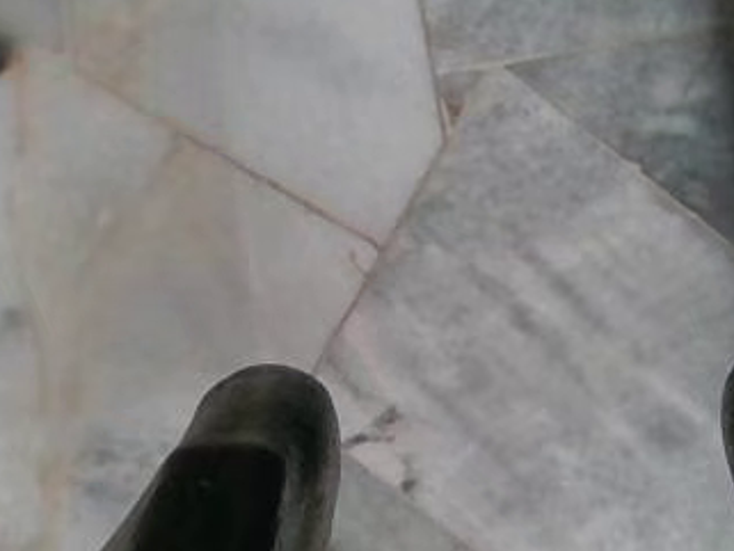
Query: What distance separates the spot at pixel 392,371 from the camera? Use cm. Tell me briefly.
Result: Approximately 64.9 cm.
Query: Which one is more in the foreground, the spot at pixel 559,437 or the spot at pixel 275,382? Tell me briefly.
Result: The spot at pixel 275,382 is in front.
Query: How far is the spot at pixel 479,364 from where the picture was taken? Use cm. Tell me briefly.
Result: The spot at pixel 479,364 sits about 65.0 cm away.
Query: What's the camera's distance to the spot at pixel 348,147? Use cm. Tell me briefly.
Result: I'd estimate 67.1 cm.
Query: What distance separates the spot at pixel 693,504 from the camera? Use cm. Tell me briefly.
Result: The spot at pixel 693,504 sits about 63.8 cm away.
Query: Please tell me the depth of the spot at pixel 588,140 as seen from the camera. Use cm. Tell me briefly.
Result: That's 67.4 cm.
